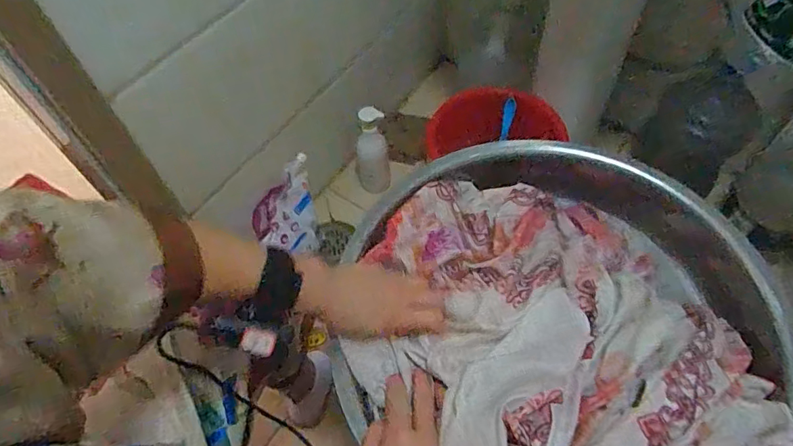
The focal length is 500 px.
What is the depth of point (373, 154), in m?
1.162
